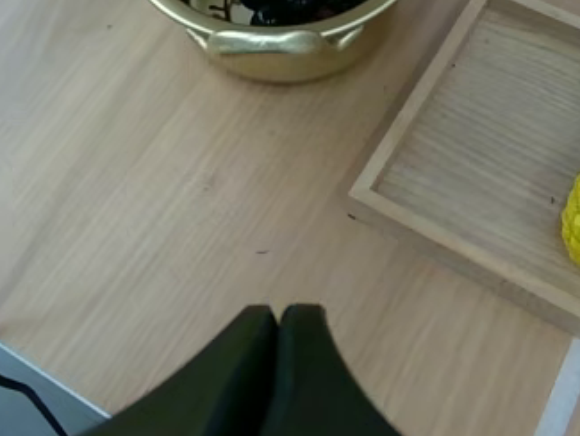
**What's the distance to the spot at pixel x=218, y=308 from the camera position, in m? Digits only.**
0.352

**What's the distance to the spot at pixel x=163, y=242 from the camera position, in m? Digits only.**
0.368

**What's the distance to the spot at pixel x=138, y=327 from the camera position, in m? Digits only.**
0.353

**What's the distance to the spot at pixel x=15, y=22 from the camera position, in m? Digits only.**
0.433

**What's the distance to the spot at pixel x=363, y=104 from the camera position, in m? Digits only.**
0.387

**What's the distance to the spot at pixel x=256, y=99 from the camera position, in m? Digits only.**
0.396

